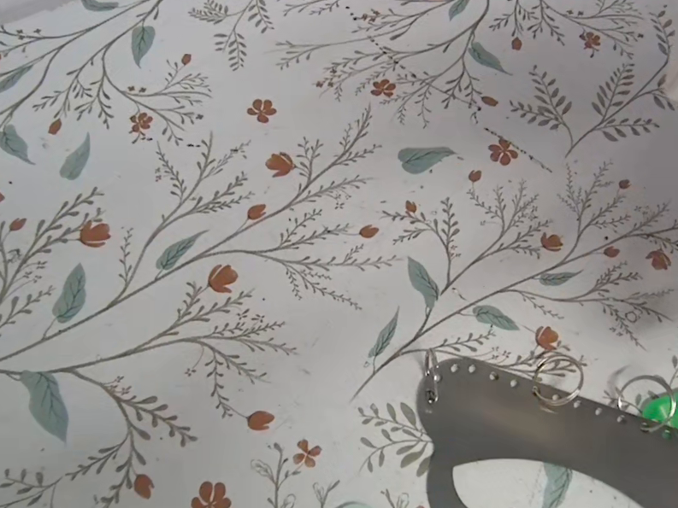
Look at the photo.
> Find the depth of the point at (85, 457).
Somewhere near 25.0 centimetres.
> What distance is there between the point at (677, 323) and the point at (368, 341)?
My estimate is 15.6 centimetres.
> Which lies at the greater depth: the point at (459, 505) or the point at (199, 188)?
Looks like the point at (199, 188).
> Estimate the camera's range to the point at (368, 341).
Around 27.8 centimetres.
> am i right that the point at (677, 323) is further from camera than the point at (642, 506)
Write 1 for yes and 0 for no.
1
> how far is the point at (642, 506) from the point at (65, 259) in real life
About 29.9 centimetres, straight-line.
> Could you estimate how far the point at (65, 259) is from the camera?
Around 30.4 centimetres.
